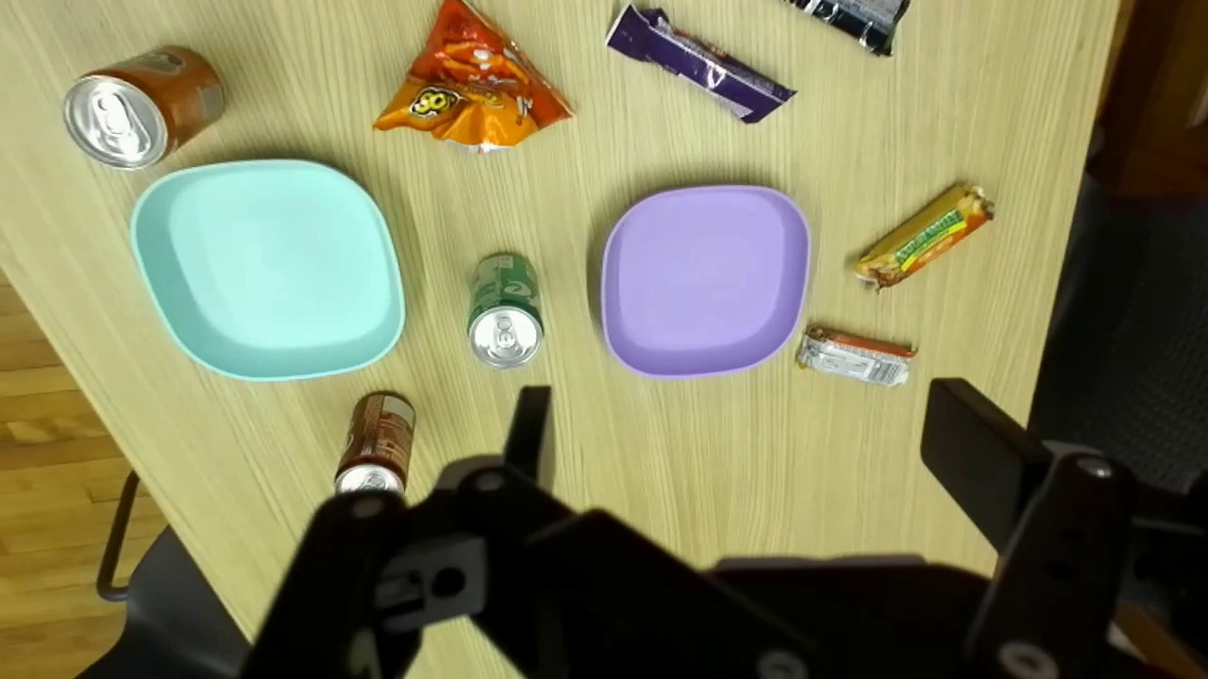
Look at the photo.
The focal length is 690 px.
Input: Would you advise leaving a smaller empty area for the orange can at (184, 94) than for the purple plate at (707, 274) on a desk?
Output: Yes.
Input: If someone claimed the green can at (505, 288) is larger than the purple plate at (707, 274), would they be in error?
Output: Yes.
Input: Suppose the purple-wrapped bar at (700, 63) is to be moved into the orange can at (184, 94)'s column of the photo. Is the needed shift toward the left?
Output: Yes.
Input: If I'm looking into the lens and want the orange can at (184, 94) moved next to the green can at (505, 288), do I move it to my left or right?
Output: Left.
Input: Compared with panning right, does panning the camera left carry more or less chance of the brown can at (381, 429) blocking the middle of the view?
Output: More.
